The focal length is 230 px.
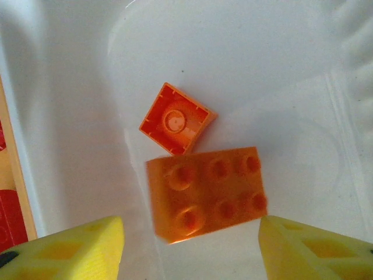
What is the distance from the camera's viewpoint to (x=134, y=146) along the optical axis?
15.2 centimetres

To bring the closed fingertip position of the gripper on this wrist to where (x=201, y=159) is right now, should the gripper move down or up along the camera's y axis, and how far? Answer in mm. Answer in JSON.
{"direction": "up", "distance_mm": 27}

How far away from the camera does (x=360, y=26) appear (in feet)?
0.35

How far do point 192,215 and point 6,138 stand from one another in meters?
0.09

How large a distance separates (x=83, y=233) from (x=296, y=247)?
6.6 centimetres

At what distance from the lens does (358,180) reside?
0.12 metres

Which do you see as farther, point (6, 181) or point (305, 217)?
point (6, 181)

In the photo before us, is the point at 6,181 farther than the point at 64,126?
Yes

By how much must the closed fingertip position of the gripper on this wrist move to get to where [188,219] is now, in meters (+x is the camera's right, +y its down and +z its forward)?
(-0.001, -0.001, 0.008)

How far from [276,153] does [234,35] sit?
72 millimetres

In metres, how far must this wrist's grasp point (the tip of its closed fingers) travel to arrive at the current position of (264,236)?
0.03

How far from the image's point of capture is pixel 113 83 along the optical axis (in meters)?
0.15

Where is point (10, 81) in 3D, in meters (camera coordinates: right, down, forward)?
(-0.080, -0.028, 0.102)

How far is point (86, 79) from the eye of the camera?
0.14 meters

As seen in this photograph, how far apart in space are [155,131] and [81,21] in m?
0.08

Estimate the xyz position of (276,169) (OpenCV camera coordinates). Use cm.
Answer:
(5.0, 1.6, 12.8)

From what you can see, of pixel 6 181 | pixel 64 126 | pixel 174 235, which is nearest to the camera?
pixel 174 235

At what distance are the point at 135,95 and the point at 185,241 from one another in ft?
0.33

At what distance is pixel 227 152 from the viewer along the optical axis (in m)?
0.11

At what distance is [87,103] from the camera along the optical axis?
0.455 ft

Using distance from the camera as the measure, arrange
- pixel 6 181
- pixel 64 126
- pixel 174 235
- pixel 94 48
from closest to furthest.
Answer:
pixel 174 235
pixel 64 126
pixel 94 48
pixel 6 181

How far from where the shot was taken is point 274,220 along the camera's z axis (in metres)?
0.08

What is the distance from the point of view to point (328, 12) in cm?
11.1

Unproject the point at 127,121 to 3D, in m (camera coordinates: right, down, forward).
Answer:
(-0.040, -0.014, 0.152)

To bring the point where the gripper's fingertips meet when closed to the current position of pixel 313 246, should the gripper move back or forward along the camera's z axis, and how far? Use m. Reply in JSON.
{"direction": "back", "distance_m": 0.023}

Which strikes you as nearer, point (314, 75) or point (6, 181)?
point (314, 75)

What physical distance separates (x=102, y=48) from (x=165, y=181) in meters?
0.10
